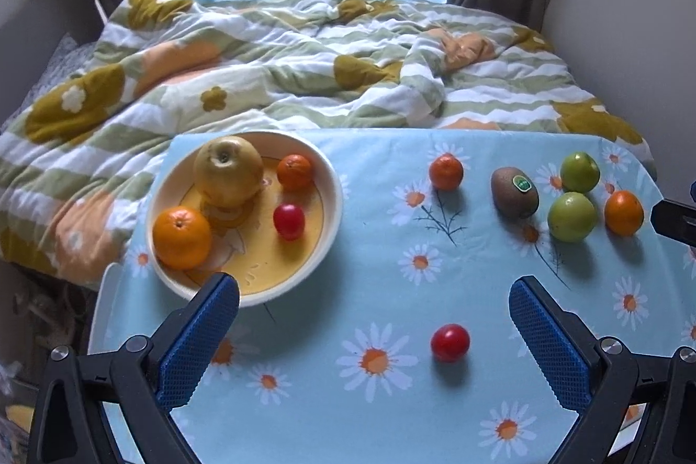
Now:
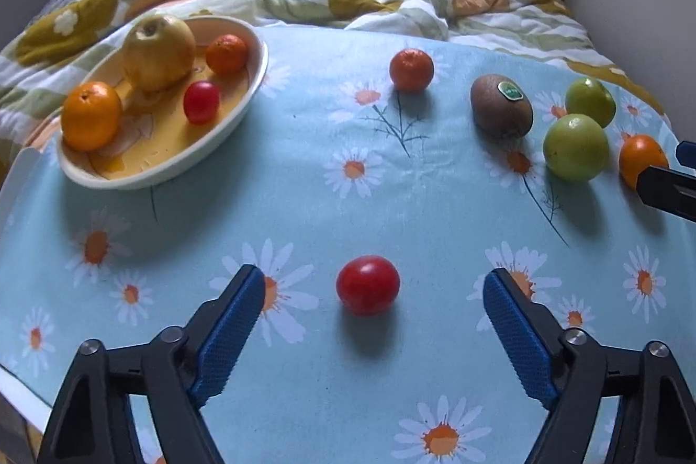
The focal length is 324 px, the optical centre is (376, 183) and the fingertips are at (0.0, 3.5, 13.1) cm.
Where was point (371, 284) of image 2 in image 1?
[453, 343]
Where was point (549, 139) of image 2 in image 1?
[551, 214]
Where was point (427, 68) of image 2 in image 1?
[459, 172]
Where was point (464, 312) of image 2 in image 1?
[509, 347]
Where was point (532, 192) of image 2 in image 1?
[542, 255]
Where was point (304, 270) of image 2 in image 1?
[403, 339]
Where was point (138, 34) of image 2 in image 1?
[213, 161]
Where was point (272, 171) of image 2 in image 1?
[361, 272]
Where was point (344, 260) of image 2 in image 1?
[432, 330]
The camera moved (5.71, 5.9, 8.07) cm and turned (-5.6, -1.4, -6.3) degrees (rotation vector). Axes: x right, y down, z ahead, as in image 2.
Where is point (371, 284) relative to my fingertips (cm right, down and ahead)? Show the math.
In image 1: (453, 343)
Lens distortion: too large to triangulate
Depth by eye: about 15.3 cm
Right of the camera: about -0.2 cm
Down from the camera: about 5.0 cm
Offset = (right, down, depth) - fingertips = (-0.2, 5.0, 15.3) - (0.0, 3.5, 13.1) = (-0.2, 1.5, 2.2) cm
Would the fingertips close on that exact spot? no
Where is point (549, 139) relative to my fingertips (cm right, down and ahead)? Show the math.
In image 1: (551, 214)
Lens distortion: too large to triangulate
Depth by eye: about 22.0 cm
Right of the camera: about 13.2 cm
Down from the camera: about -3.4 cm
Offset = (right, down, depth) - fingertips = (13.2, -3.4, 22.0) - (0.0, 3.5, 13.1) = (13.2, -6.9, 8.9) cm
Would the fingertips close on that exact spot? no
